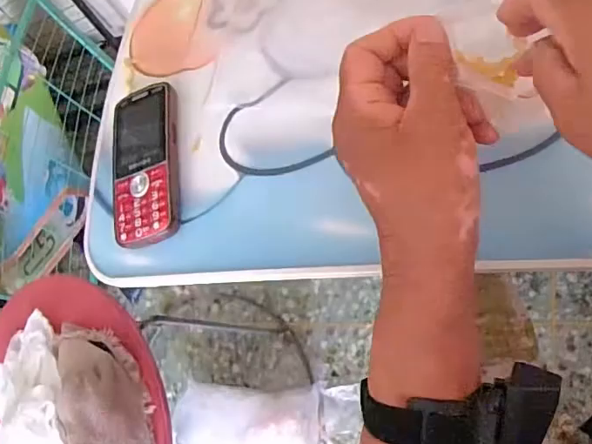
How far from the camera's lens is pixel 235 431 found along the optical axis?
77.9cm

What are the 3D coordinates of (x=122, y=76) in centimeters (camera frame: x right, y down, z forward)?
(-16.9, -13.1, 46.6)

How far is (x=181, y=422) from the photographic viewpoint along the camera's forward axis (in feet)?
2.818

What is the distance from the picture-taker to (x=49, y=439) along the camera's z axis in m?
0.469

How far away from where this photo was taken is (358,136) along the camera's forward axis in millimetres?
257

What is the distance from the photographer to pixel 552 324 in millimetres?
769

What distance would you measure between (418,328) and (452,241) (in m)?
0.045

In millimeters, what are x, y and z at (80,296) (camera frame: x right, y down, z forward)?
(-248, 71, 565)

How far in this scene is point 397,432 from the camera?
25.5 centimetres

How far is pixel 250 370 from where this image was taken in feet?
2.992

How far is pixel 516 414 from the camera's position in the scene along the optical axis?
0.258 meters

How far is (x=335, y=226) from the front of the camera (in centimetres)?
36.1

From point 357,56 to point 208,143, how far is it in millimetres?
173

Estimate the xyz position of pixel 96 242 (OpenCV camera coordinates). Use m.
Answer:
(-0.172, 0.011, 0.432)
